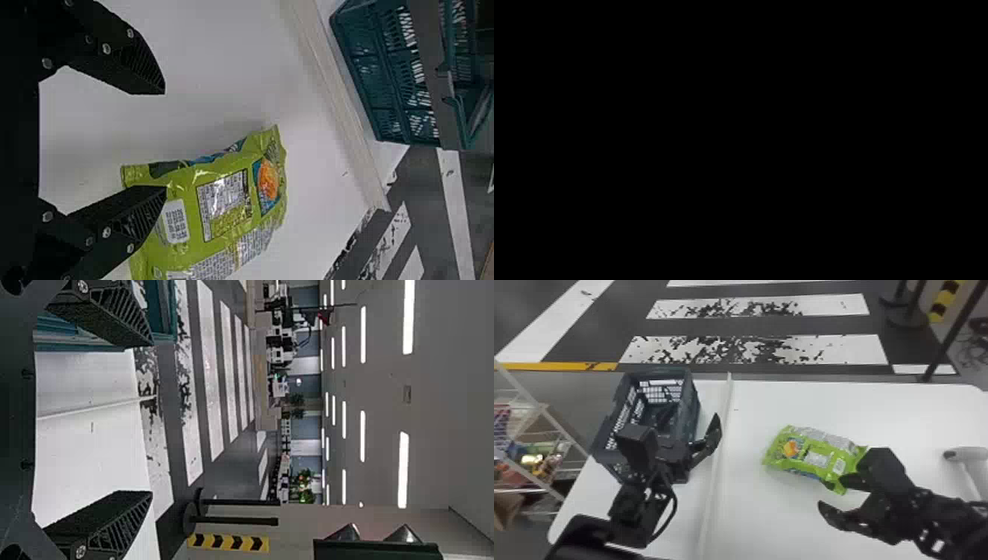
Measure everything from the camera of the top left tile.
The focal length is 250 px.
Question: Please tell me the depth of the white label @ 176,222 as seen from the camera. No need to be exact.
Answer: 0.24 m or so.

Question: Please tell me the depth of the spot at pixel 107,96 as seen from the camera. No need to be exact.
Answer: 0.25 m or so.

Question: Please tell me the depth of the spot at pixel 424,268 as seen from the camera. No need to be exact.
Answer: 3.00 m or so.

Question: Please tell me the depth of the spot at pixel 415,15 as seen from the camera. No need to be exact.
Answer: 0.33 m or so.

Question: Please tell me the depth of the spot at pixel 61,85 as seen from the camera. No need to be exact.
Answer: 0.23 m or so.

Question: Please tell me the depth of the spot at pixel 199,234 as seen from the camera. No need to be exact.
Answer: 0.26 m or so.

